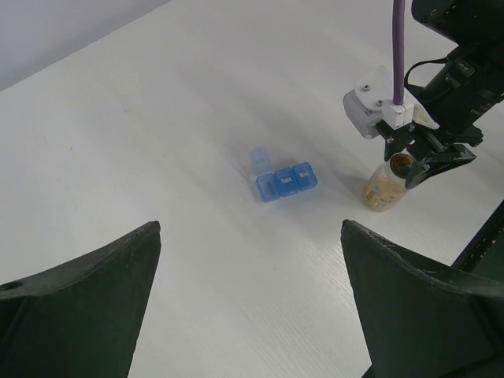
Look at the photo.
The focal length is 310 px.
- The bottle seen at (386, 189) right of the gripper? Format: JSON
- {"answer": true}
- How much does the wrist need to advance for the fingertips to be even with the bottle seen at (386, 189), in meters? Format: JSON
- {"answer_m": 0.181}
